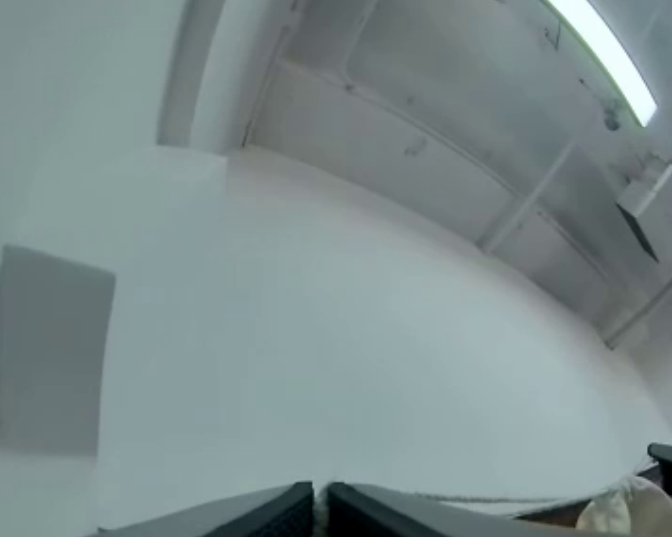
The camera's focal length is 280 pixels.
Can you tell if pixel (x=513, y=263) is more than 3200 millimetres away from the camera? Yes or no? no
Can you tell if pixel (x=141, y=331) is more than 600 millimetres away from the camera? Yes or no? no
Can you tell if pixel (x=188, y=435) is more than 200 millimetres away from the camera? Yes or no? yes
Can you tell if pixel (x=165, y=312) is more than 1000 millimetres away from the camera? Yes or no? no
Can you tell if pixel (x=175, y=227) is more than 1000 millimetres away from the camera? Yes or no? no
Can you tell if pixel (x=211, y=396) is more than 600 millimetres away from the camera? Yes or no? no
